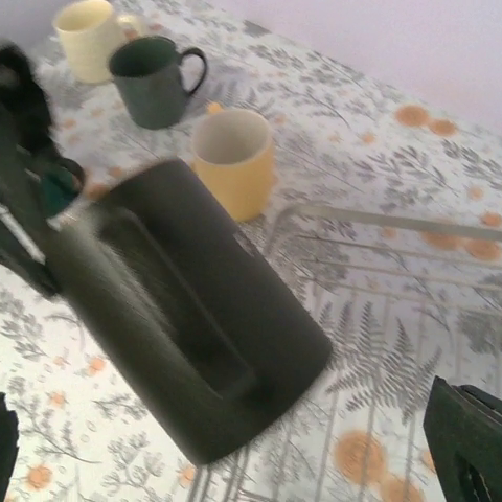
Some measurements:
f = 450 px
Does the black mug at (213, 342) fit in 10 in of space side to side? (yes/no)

Yes.

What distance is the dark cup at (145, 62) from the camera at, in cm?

59.7

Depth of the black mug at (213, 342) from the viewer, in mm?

155

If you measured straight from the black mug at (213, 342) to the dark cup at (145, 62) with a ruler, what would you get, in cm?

53.6

